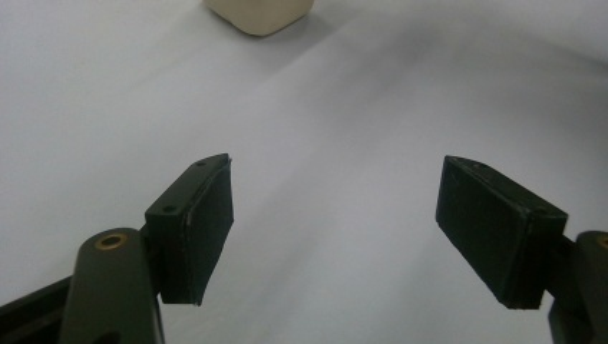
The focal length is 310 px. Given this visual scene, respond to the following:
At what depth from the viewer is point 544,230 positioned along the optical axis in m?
0.069

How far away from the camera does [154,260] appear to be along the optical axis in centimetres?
6.8

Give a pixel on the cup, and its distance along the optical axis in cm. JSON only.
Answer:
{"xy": [261, 16], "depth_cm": 23.4}

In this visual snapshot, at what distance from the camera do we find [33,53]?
0.717 ft

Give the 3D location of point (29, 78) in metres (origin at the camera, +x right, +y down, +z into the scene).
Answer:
(-0.185, -0.063, 0.208)

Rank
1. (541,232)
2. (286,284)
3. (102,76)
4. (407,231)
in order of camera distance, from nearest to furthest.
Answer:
(541,232) → (286,284) → (407,231) → (102,76)

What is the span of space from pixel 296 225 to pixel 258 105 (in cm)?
9.4

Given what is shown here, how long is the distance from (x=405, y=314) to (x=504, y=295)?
0.101 meters

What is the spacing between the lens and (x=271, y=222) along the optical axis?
0.594ft

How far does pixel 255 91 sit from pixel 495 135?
18.9 cm

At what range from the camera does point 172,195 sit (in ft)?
0.252

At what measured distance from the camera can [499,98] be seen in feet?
0.872

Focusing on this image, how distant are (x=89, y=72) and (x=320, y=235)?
196 mm

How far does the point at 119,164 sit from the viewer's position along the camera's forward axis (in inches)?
7.31

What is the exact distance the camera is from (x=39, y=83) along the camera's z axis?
0.677 ft

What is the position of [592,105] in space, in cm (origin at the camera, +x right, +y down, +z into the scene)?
(25.9, -6.0, 27.7)

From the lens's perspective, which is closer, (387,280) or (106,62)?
(387,280)

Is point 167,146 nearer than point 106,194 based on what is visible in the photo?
No
